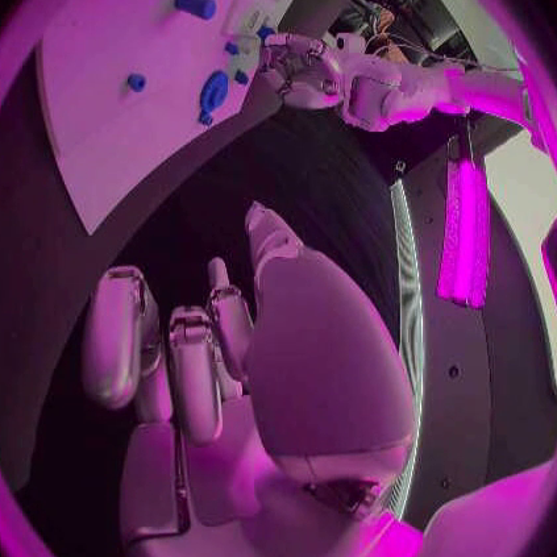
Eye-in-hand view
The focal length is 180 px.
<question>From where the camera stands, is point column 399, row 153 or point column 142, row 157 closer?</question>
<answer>point column 142, row 157</answer>
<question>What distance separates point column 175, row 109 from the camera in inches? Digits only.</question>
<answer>7</answer>
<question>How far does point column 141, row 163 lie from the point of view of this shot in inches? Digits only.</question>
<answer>7</answer>
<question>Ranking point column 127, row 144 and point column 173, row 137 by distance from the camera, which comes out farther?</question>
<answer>point column 173, row 137</answer>
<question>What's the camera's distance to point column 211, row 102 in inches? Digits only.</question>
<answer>9</answer>
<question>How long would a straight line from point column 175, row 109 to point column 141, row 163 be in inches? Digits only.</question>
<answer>3</answer>
